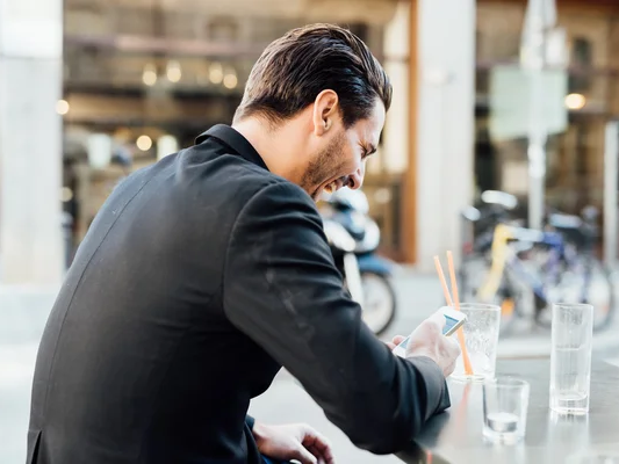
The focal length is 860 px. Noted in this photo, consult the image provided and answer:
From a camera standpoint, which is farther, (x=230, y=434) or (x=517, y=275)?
(x=517, y=275)

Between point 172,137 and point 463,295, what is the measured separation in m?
6.31

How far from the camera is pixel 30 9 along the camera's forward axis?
1122 cm

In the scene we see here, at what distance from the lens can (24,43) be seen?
1133 centimetres

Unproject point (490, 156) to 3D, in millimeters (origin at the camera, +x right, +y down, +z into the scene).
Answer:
(2893, -1215, 13760)

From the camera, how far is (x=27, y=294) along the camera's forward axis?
10.3 metres

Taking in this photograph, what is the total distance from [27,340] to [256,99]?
6020 millimetres

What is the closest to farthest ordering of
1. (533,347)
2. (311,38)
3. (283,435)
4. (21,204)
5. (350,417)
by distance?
(350,417)
(311,38)
(283,435)
(533,347)
(21,204)

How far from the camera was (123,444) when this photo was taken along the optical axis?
132cm

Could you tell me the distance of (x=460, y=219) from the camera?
12587mm

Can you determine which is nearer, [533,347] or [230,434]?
[230,434]

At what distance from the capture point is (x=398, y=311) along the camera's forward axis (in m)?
8.59

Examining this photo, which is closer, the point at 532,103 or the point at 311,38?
the point at 311,38

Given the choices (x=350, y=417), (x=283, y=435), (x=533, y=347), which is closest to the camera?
(x=350, y=417)

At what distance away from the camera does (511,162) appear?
14.0 metres

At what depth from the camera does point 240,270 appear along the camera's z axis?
4.11ft

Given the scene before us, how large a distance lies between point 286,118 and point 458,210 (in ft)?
37.9

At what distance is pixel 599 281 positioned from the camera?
25.5 ft

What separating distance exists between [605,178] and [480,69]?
9.85 ft

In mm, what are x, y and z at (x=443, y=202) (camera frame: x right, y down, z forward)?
(2004, -444, 12931)

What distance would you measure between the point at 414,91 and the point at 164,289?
12.2m

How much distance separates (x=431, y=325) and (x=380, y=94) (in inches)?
17.1

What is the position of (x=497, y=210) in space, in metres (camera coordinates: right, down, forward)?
(1.65, -0.19, 7.57)
